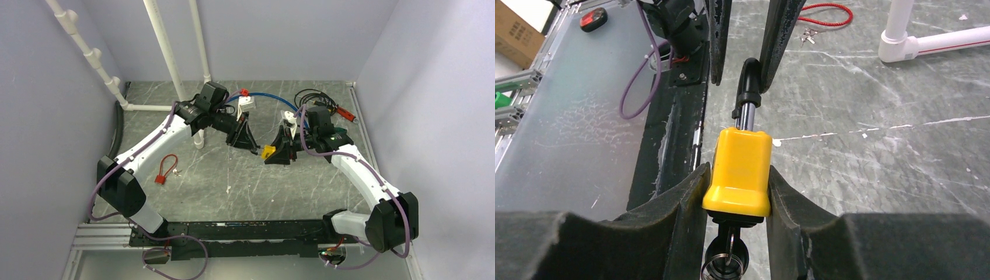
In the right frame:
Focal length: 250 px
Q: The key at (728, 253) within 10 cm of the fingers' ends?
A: yes
